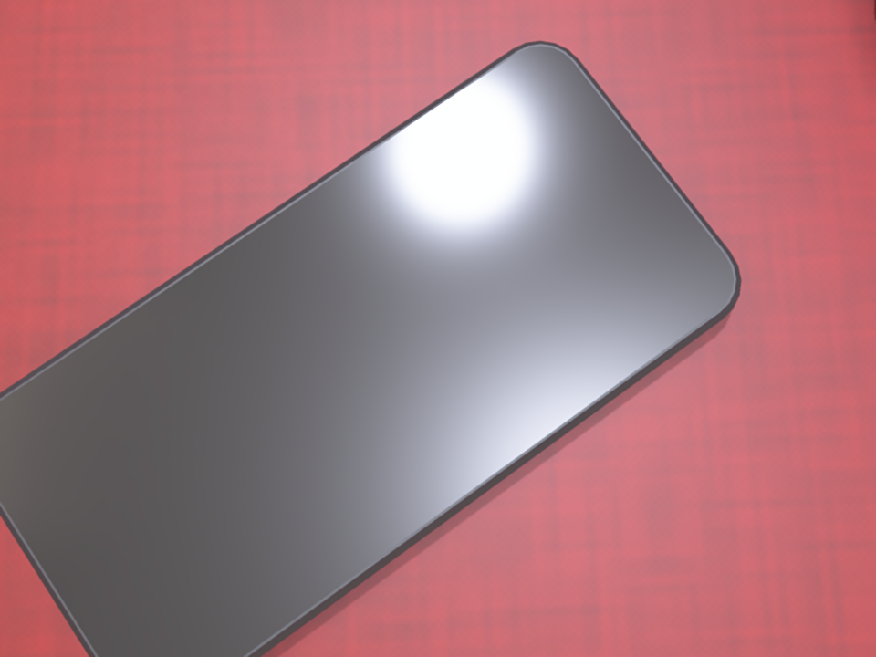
Give the depth of the spot at pixel x=556, y=362 relative to the camera. I need it in centimeters. No need to be exact.
Answer: 20
How far off is the spot at pixel x=5, y=265 from whoever took this picture? I need it in centimeters. No need to be exact.
Answer: 21
What is the distance between the camera and the spot at pixel x=271, y=96? I need it in centimeters. No need to be exact.
Answer: 21
Depth estimate for the spot at pixel x=2, y=408, please. I need it in centimeters. No need to be exact.
Answer: 19
Tell me how far it is between the spot at pixel x=241, y=564 and the spot at pixel x=226, y=337. I need it in centimeters. No need to be exact.
Answer: 4
How far is it from the spot at pixel x=271, y=96 over to the spot at pixel x=556, y=362? I need it in centimeters. No need to be exact.
Answer: 8
